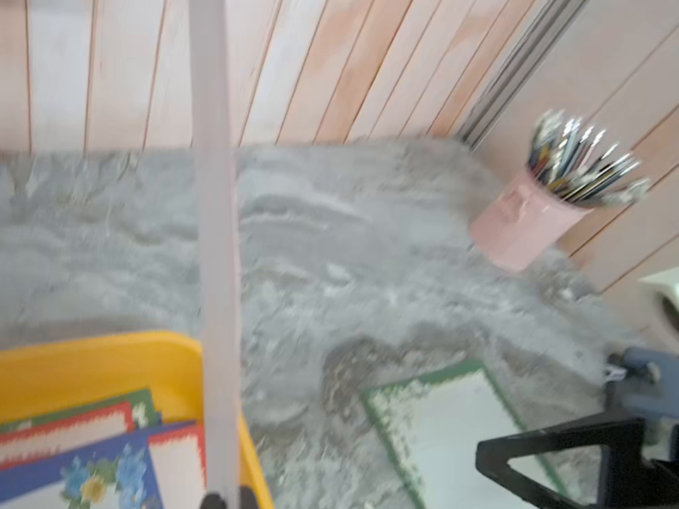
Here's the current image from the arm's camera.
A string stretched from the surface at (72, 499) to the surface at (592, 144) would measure 0.672 m.
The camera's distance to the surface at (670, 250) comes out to 0.762 m.
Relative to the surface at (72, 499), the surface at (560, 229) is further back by 0.364 m.
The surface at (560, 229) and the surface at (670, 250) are 0.195 m apart.
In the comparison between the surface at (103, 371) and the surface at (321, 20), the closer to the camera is the surface at (103, 371).
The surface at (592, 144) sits 0.668 m from the camera.
